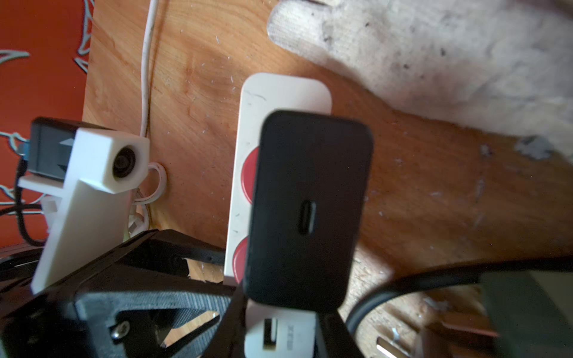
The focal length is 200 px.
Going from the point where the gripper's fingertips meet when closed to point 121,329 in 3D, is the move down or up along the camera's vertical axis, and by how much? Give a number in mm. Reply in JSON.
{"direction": "down", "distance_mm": 23}

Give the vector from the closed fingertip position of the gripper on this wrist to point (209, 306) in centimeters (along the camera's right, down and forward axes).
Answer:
(-3.7, 1.3, 0.9)

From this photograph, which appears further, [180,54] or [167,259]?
[180,54]

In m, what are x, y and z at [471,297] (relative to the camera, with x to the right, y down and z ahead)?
(0.086, 0.052, 0.090)

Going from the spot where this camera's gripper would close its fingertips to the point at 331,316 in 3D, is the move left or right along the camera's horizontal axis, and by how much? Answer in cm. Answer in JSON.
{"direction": "right", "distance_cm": 1.7}

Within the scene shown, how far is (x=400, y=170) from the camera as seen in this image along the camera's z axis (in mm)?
104

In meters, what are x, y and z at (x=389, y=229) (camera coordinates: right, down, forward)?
(0.059, 0.027, 0.108)

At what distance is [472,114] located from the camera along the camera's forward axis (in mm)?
77

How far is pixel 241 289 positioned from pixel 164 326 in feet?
0.24

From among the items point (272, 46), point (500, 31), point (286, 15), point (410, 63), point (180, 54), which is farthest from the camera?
point (180, 54)

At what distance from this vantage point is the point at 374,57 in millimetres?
99

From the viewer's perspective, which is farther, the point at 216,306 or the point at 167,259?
the point at 167,259

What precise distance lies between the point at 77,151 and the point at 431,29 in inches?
6.93

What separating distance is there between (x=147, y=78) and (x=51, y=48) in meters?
0.33

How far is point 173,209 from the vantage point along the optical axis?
23.0cm

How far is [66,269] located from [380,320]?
0.574 feet

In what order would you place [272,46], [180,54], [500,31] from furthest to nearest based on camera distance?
[180,54] → [272,46] → [500,31]

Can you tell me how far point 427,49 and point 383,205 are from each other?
0.07 m

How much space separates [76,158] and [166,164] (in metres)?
0.13

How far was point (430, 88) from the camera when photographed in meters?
0.09

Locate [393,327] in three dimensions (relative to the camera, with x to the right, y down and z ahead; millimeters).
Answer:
(61, 77, 109)

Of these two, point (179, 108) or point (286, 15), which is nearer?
point (286, 15)

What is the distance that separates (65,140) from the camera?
0.354 ft

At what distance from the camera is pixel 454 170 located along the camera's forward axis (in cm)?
9.2

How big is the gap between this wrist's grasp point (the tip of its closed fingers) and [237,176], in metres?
0.06

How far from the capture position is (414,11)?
0.09 meters

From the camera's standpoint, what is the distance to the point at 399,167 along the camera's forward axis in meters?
0.10
